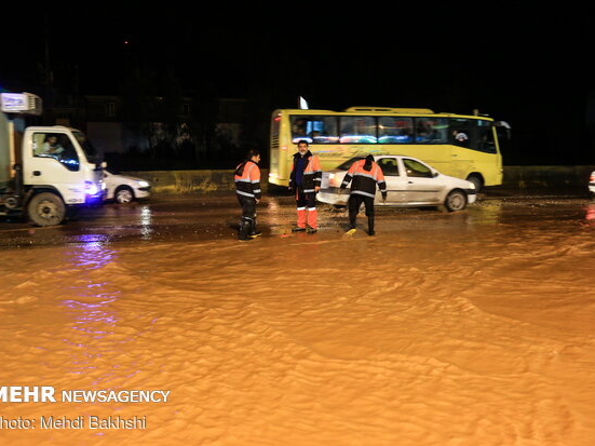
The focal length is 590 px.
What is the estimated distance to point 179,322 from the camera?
250 inches

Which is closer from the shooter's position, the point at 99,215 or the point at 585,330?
the point at 585,330

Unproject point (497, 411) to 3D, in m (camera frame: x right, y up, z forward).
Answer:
(1.45, -1.37, 4.30)

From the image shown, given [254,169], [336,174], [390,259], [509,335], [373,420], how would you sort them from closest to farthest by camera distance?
[373,420] < [509,335] < [390,259] < [254,169] < [336,174]

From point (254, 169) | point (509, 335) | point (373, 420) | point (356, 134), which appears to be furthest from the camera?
point (356, 134)

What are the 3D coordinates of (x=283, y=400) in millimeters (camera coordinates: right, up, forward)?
(-107, -1352, 4528)

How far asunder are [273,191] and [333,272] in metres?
15.2

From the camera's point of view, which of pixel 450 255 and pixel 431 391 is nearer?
pixel 431 391

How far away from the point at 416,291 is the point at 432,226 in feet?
19.7

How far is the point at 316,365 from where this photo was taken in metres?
5.19

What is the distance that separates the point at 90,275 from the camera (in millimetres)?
8376

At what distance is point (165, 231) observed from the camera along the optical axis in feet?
41.5

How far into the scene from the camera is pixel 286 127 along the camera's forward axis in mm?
20832

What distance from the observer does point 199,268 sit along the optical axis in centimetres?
892

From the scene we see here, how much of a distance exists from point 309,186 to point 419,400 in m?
7.79

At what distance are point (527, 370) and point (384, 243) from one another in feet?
19.6

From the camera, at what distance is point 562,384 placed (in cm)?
477

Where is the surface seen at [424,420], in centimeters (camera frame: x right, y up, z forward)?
(90, -140, 418)

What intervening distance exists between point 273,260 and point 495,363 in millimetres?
4789

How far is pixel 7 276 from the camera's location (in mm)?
8307

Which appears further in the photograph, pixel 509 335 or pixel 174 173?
pixel 174 173

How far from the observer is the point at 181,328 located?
20.1 ft

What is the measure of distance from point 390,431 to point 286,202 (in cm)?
1570
